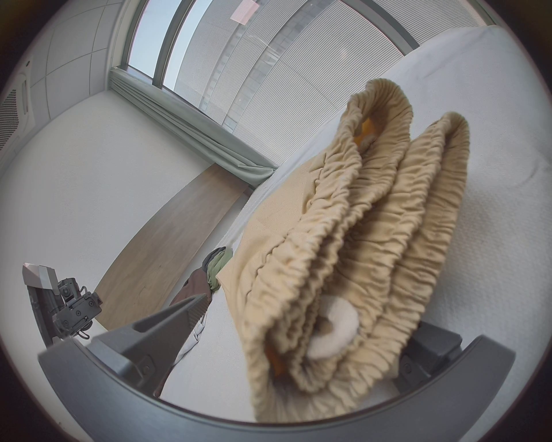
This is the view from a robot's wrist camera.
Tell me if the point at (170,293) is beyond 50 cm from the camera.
Yes.
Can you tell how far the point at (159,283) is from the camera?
Approximately 68.3 cm.
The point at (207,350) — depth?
Approximately 17.9 cm.
